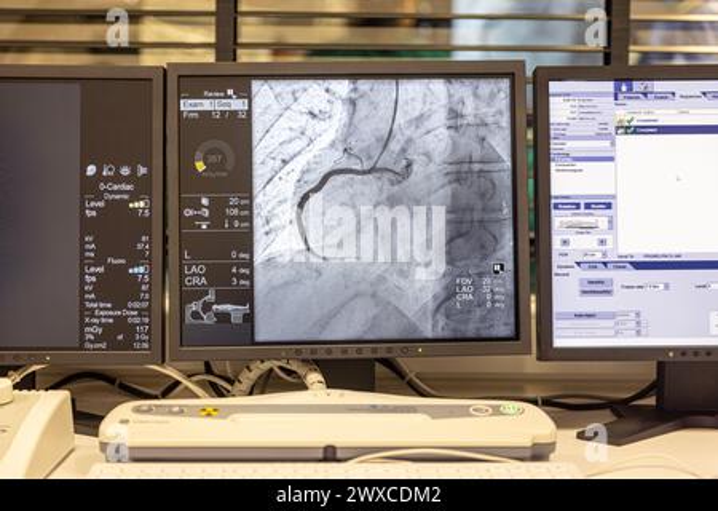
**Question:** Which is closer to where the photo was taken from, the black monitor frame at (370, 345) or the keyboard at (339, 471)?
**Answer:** The keyboard.

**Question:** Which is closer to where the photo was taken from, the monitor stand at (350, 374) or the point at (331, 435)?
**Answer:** The point at (331, 435).

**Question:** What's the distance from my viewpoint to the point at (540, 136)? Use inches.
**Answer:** 48.3in.

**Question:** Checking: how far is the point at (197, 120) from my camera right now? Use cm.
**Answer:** 121.2cm.

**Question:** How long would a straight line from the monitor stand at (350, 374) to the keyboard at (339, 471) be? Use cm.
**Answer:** 25.1cm.

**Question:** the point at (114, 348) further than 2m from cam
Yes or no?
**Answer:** No.

